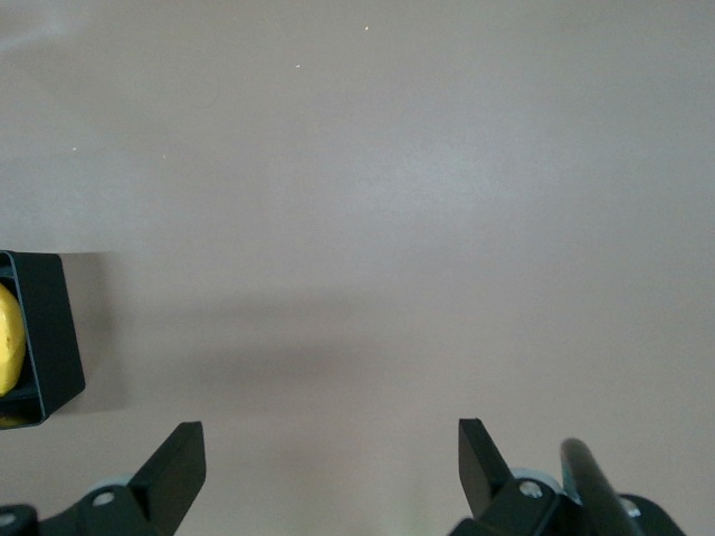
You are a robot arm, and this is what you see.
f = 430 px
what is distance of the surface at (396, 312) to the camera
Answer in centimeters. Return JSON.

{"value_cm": 65.3}

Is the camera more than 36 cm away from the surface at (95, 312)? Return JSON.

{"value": true}

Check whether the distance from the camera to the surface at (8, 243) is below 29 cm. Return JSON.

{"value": false}

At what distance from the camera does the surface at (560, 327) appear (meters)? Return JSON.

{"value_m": 0.649}

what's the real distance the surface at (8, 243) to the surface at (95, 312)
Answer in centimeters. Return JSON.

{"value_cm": 16.6}

